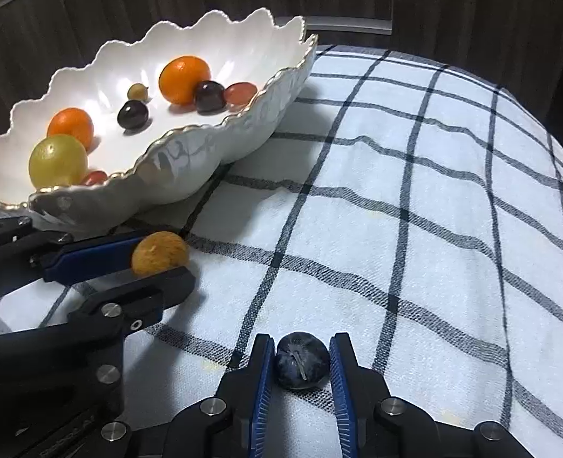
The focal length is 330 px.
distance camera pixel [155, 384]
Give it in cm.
12.7
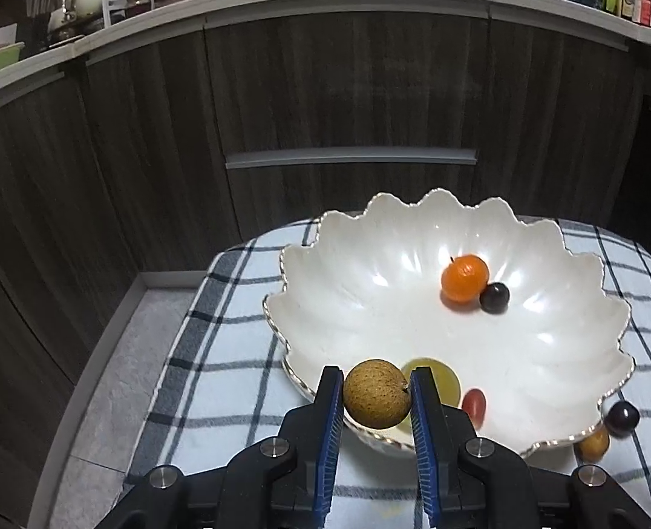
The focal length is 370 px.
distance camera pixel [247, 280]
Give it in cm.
38.3
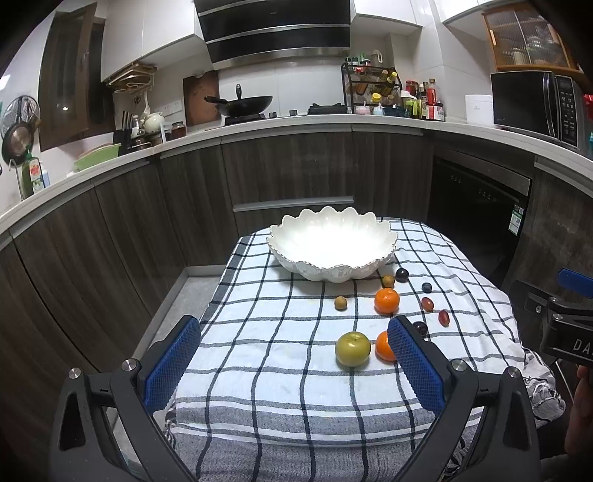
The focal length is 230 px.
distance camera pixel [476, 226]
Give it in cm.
63.2
